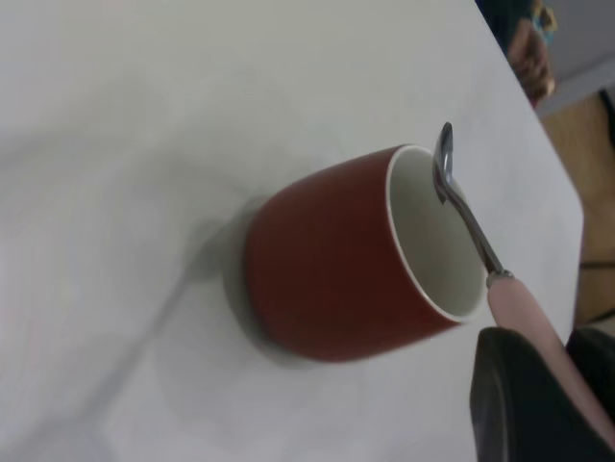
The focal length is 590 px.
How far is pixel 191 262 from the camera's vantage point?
0.259 meters

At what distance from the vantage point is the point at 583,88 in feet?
5.072

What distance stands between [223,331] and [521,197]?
1.451 feet

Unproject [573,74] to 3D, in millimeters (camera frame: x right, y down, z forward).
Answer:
(670, -423, 1538)

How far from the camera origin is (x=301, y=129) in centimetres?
35.1

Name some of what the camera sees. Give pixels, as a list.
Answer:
- spoon (471, 221)

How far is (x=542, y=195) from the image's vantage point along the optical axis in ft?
2.195

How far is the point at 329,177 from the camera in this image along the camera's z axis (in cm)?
25.9

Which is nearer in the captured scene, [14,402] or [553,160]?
[14,402]

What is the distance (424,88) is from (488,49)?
21.5cm

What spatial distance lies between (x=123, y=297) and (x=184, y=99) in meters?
0.108

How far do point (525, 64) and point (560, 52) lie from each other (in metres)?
0.487

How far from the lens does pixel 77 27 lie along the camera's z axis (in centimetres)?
25.4

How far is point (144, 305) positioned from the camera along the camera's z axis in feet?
0.771

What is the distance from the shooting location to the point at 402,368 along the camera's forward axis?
0.357 m

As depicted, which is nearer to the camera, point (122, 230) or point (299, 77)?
point (122, 230)

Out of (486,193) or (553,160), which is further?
(553,160)

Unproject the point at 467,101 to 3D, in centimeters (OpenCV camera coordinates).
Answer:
(14.9, -13.3, 57.6)
